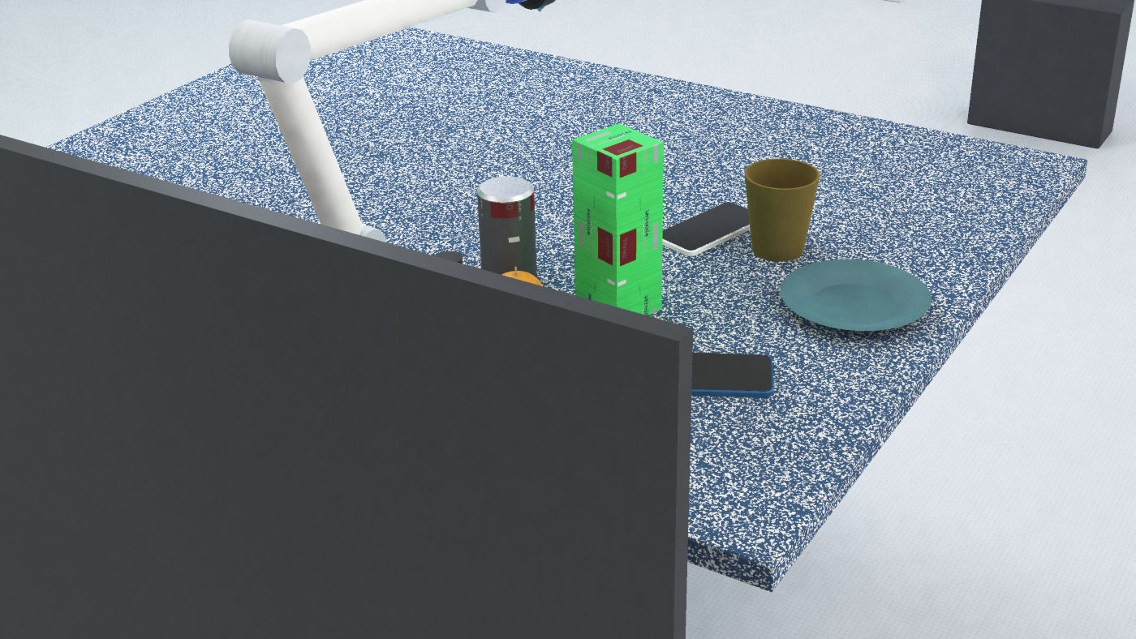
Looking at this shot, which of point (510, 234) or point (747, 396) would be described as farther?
point (510, 234)

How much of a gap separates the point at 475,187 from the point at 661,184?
1.455ft

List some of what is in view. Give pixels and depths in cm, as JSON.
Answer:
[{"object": "cup", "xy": [780, 207], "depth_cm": 180.4}, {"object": "plate", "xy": [855, 294], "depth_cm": 176.8}]

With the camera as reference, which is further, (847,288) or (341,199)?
(847,288)

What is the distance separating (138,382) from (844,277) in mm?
833

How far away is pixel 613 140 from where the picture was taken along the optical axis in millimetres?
1656

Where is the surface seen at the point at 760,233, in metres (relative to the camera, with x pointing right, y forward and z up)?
(0.232, 1.839, 0.104)

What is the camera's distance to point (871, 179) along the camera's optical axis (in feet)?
6.73

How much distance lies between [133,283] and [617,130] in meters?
0.59

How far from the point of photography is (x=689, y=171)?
2.08 metres

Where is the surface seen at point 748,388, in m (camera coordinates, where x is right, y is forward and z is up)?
(0.188, 1.591, -0.071)

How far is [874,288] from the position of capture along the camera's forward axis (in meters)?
1.78

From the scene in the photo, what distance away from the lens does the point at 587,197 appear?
65.96 inches

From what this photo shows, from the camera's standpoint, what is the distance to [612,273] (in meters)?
1.69

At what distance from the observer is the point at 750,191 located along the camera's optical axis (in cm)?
181.9

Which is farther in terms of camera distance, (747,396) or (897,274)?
(897,274)

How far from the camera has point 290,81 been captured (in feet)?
4.83

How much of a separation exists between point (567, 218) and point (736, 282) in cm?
26.9
